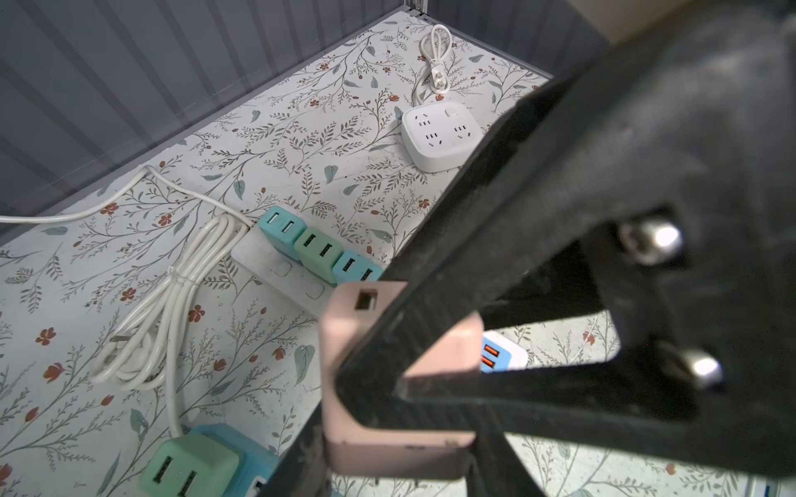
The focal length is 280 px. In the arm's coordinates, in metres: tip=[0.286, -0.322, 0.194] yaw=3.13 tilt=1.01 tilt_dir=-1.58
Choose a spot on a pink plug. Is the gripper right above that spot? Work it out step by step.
Pink plug: pixel (344, 344)
Where the gripper would land: (396, 410)
Error right in the image ≈ -0.012 m
Error up in the image ≈ 0.011 m
Image right, in the arm's axes = (cos(yaw), sin(yaw)) = (cos(3.13), sin(3.13)) = (-1.000, 0.012)
Image up, in the arm's axes = (-sin(yaw), cos(yaw)) = (-0.012, -1.000)
Move = error right × image right + error up × image up = -0.012 × (-1.000, 0.012) + 0.011 × (-0.012, -1.000) = (0.012, -0.011) m
Target = tip + move = (0.286, -0.322) + (0.012, -0.011) = (0.298, -0.333) m
Distance to move = √(0.012² + (-0.011)²) = 0.016 m
Lined up (within 0.02 m)? 0.016 < 0.02, so yes
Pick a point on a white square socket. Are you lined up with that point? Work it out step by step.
White square socket: pixel (441, 137)
Where the gripper would land: (396, 410)
Error right in the image ≈ 0.060 m
Error up in the image ≈ 0.304 m
Image right, in the arm's axes = (cos(yaw), sin(yaw)) = (cos(3.13), sin(3.13)) = (-1.000, 0.012)
Image up, in the arm's axes = (-sin(yaw), cos(yaw)) = (-0.012, -1.000)
Move = error right × image right + error up × image up = 0.060 × (-1.000, 0.012) + 0.304 × (-0.012, -1.000) = (-0.064, -0.303) m
Target = tip + move = (0.286, -0.322) + (-0.064, -0.303) = (0.222, -0.625) m
Distance to move = √((-0.064)² + (-0.303)²) = 0.310 m
Lined up (within 0.02 m)? 0.310 ≥ 0.02, so no
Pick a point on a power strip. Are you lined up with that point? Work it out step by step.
Power strip: pixel (259, 259)
Where the gripper would land: (396, 410)
Error right in the image ≈ -0.143 m
Error up in the image ≈ 0.136 m
Image right, in the arm's axes = (cos(yaw), sin(yaw)) = (cos(3.13), sin(3.13)) = (-1.000, 0.012)
Image up, in the arm's axes = (-sin(yaw), cos(yaw)) = (-0.012, -1.000)
Move = error right × image right + error up × image up = -0.143 × (-1.000, 0.012) + 0.136 × (-0.012, -1.000) = (0.141, -0.138) m
Target = tip + move = (0.286, -0.322) + (0.141, -0.138) = (0.427, -0.460) m
Distance to move = √(0.141² + (-0.138)²) = 0.197 m
Lined up (within 0.02 m)? 0.197 ≥ 0.02, so no
